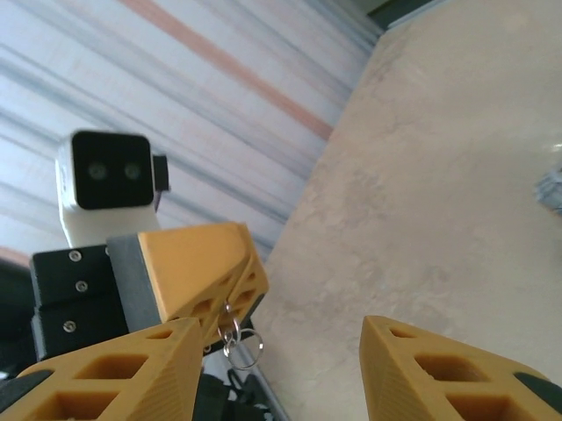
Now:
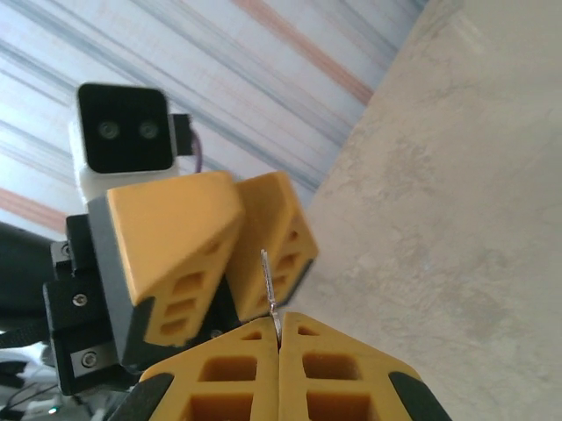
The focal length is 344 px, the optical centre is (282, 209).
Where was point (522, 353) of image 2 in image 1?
hidden
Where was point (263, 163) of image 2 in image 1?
[234, 199]
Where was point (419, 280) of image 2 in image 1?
[377, 299]
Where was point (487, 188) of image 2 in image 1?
[428, 211]
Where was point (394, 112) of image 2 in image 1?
[350, 147]
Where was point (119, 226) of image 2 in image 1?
moved
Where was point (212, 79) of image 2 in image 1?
[182, 124]
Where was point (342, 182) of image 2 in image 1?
[308, 214]
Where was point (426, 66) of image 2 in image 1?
[375, 105]
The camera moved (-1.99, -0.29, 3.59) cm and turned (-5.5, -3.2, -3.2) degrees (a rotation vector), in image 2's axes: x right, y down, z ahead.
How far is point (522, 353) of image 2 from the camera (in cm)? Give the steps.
Match in image 1: hidden, so can't triangulate
Depth by eye ≈ 27.2 cm
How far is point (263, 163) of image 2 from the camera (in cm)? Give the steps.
Match in image 1: (234, 199)
Lens distortion: small
With the camera's turn undone = (234, 199) rotated by (5.5, 3.2, 3.2) degrees = (255, 164)
Disparity in x = 255 - 263 = -8 px, too small to triangulate
Depth by eye ≈ 71.0 cm
